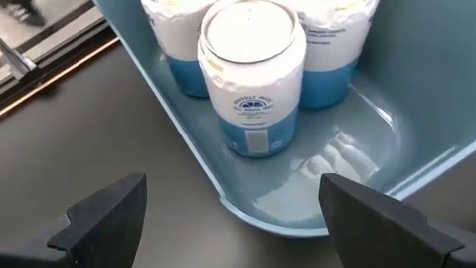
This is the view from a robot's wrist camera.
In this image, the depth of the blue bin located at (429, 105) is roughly 235 mm.
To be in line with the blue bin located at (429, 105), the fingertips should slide 156 mm to the right.
